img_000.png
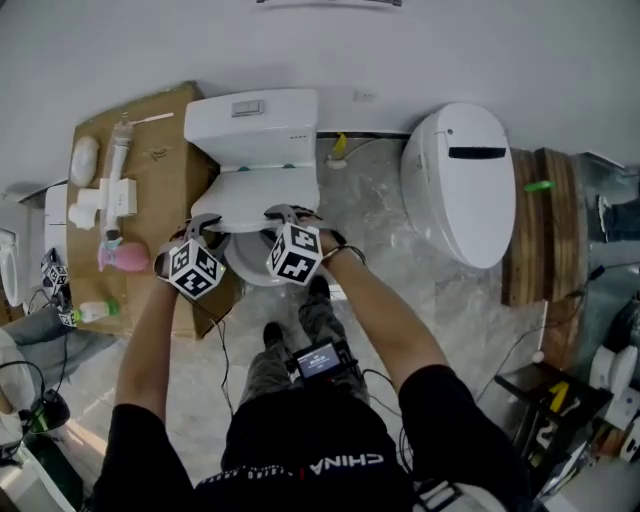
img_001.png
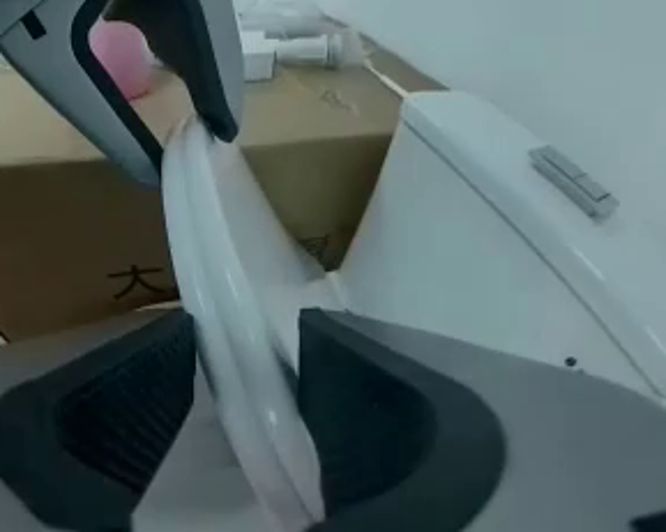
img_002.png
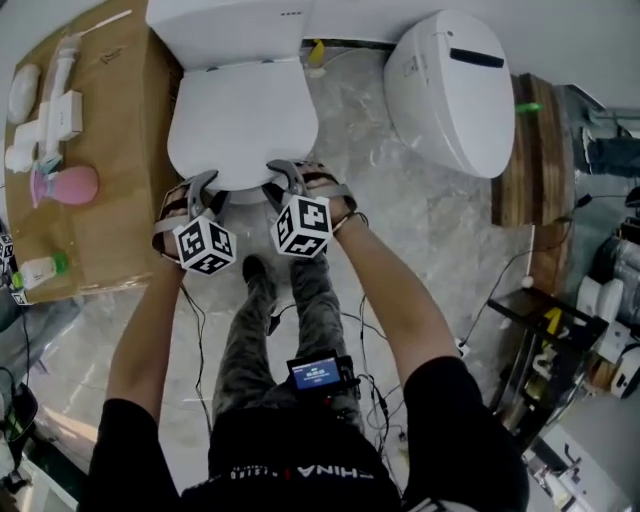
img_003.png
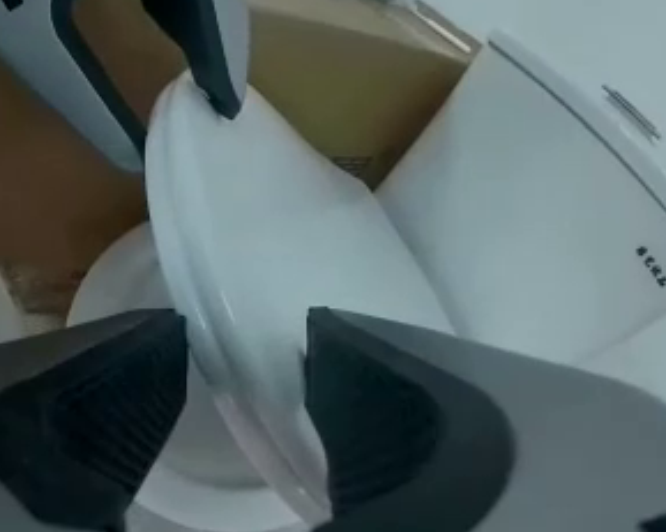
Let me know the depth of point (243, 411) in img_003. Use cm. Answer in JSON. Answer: {"answer_cm": 10.8}
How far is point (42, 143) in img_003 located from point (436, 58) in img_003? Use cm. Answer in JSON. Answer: {"answer_cm": 49.2}
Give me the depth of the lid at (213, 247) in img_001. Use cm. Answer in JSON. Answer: {"answer_cm": 11.1}
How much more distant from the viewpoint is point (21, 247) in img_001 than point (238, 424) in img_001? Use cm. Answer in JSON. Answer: {"answer_cm": 22.6}
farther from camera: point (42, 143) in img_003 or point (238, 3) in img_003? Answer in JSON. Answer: {"answer": "point (42, 143) in img_003"}
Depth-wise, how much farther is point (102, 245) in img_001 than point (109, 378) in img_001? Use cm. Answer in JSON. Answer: {"answer_cm": 32.2}
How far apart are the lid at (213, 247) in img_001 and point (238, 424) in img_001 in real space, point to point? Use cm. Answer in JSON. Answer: {"answer_cm": 5.7}
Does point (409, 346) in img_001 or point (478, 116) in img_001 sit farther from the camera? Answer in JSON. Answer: {"answer": "point (478, 116) in img_001"}
